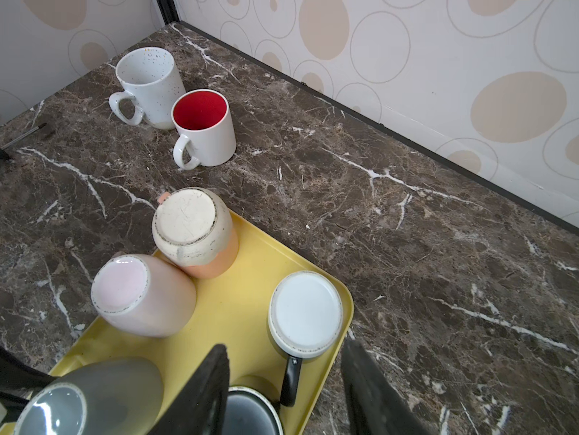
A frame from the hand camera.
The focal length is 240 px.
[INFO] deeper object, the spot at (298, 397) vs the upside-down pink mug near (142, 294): the spot at (298, 397)
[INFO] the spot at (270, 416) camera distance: 0.195 m
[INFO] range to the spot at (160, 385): 0.277 m
